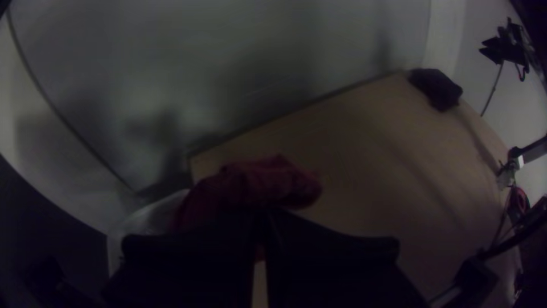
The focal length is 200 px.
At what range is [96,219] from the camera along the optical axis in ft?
2.73

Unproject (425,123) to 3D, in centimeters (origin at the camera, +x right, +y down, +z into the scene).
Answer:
(58.7, -12.1, 50.2)

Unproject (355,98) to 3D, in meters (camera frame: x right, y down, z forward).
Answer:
(0.356, -0.220, 0.644)

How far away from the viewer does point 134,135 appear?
0.61m

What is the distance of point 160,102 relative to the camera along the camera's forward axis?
0.57m

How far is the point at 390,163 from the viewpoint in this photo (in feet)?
1.50

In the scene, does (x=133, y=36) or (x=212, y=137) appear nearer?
(x=133, y=36)

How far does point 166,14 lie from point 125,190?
77.3cm

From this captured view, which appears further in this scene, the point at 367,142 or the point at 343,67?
the point at 343,67

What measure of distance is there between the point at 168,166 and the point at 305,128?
0.57 m

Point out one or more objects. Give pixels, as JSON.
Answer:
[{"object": "red t-shirt", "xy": [245, 185]}]

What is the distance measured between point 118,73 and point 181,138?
340 mm

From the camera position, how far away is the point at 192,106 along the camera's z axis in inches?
24.62

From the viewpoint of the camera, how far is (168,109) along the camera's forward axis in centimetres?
59.9

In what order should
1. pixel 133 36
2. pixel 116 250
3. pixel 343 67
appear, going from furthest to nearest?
1. pixel 343 67
2. pixel 116 250
3. pixel 133 36

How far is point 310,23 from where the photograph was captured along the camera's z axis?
1.752 ft

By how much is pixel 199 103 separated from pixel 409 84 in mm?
881

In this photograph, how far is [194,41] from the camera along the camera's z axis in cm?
47.5
